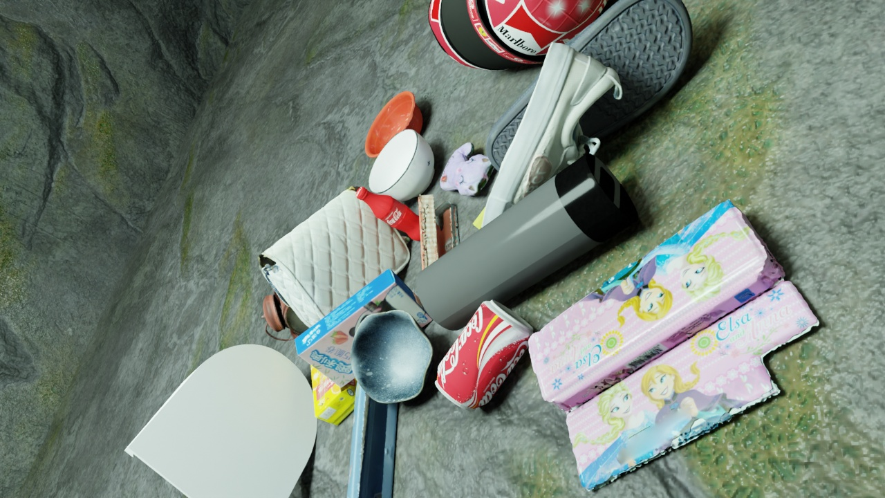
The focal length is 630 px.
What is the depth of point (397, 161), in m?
0.945
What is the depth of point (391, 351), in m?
0.735
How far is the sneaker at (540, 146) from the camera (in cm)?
68.6
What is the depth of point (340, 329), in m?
0.783
